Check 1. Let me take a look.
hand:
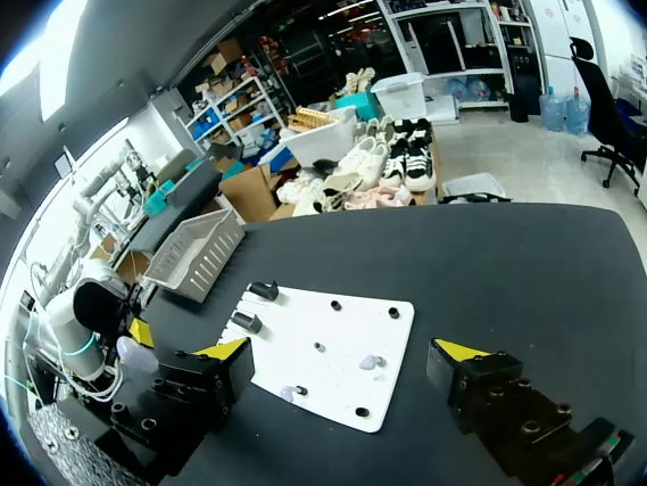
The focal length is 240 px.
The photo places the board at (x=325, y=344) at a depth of 0.281m.
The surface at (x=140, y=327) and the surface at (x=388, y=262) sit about 0.344m from each other.
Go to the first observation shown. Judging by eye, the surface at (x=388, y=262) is 0.337m from the camera.
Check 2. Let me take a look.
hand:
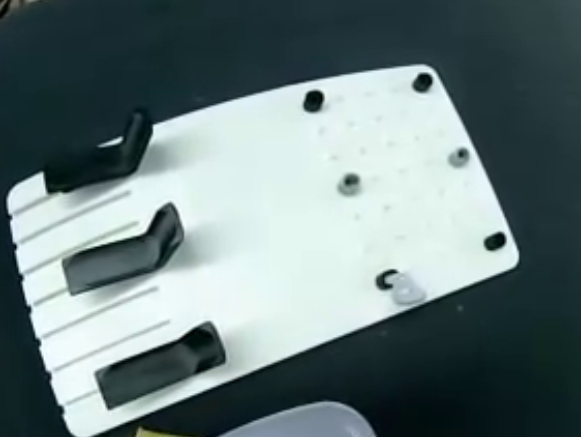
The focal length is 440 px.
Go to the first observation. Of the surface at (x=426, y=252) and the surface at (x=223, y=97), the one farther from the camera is the surface at (x=223, y=97).
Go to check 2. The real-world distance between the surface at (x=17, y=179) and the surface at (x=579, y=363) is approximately 0.413m.
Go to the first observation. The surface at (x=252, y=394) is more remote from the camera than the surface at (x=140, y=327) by 0.068m.
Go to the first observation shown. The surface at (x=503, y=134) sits 1.696m from the camera.
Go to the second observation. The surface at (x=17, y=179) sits 0.251m from the camera.
